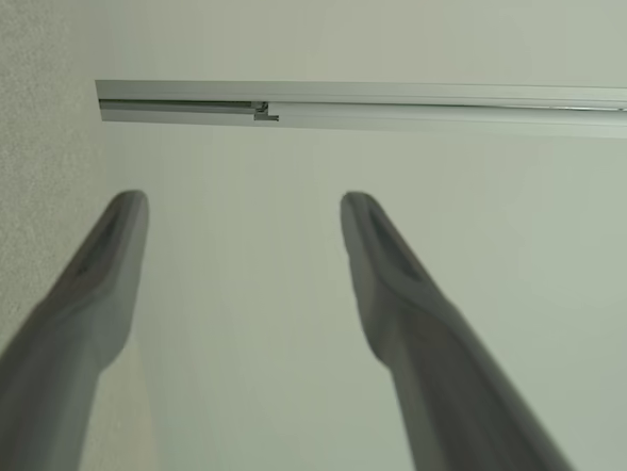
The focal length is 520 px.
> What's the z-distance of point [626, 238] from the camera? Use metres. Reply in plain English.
Point [626, 238] lies at roughly 0.862 m from the camera.
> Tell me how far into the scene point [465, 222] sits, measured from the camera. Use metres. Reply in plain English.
Point [465, 222] is at a depth of 0.832 m.
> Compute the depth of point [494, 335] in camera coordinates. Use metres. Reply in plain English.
The distance from the camera to point [494, 335] is 0.972 m.
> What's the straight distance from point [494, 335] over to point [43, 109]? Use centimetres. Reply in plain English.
The 3D distance between point [494, 335] and point [43, 109] comes to 87.4 cm.
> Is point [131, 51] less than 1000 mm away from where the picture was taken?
Yes
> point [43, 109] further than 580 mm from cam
No
